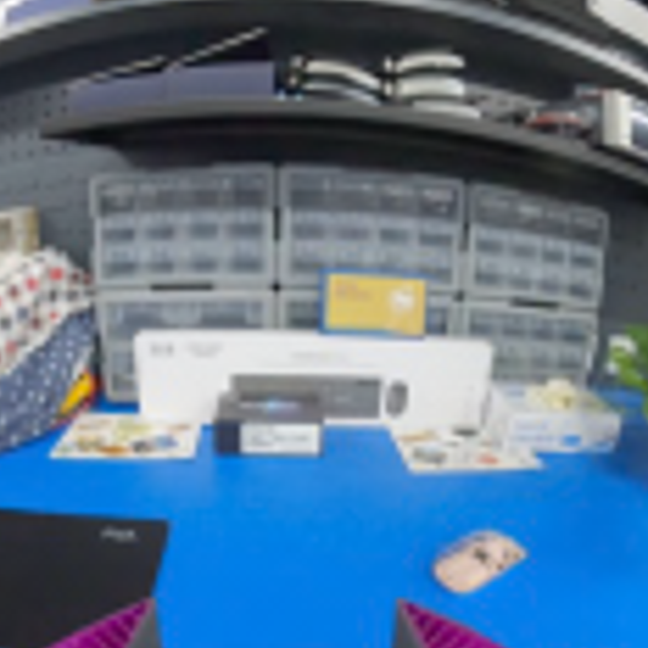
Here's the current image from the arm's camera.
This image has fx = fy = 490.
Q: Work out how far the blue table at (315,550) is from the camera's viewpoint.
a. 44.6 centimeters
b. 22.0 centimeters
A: a
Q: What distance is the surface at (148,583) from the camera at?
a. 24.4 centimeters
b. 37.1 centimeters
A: b
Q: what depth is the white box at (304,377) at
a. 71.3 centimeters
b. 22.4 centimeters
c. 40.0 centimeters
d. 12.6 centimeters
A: a
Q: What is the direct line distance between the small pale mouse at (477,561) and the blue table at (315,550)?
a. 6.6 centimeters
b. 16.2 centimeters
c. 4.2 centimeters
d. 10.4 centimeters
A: b
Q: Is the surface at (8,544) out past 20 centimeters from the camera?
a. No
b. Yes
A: b
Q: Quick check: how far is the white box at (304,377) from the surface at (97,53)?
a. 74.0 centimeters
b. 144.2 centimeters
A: a
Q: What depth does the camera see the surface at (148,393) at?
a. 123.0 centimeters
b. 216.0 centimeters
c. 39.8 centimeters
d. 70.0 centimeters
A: d
